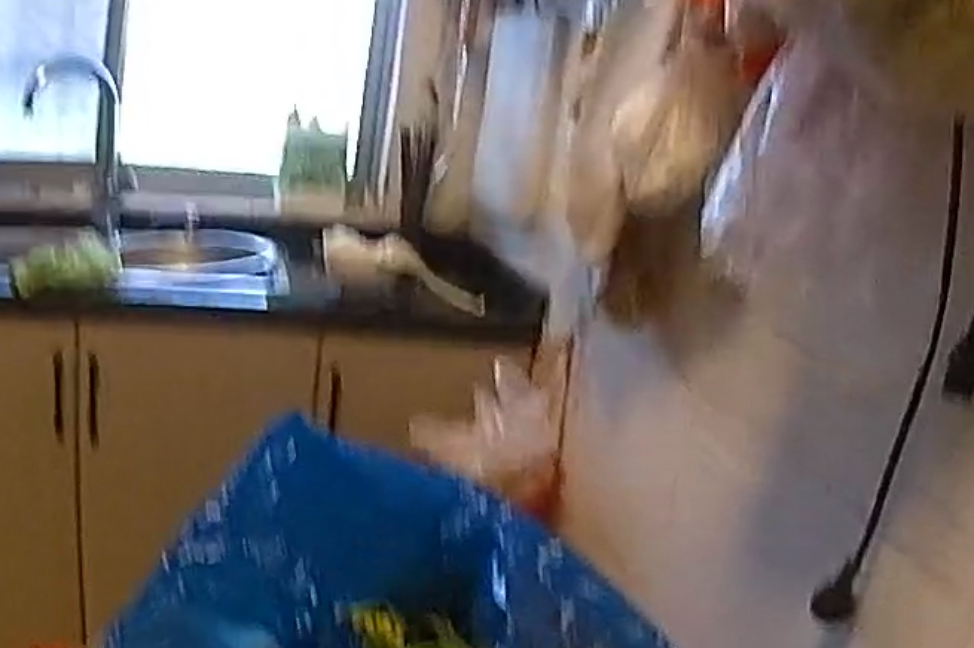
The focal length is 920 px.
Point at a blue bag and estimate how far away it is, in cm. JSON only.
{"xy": [324, 525], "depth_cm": 75.1}
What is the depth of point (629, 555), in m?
1.05
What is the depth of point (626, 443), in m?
1.07
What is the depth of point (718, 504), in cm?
85.1
